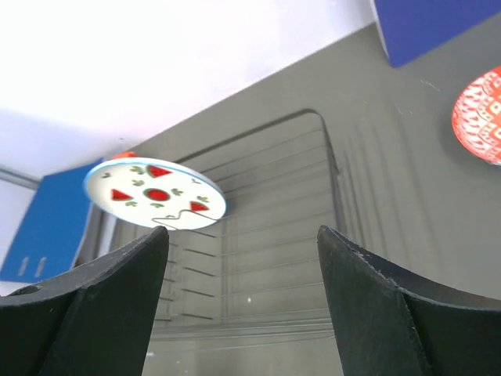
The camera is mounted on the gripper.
Q1. To centre the blue binder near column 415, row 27, which direction would be counterproductive to pan, right or left?
A1. Left.

Q2. If the blue binder were pushed to the left in the image, would it end up nearer the photo's centre?
A2. Yes.

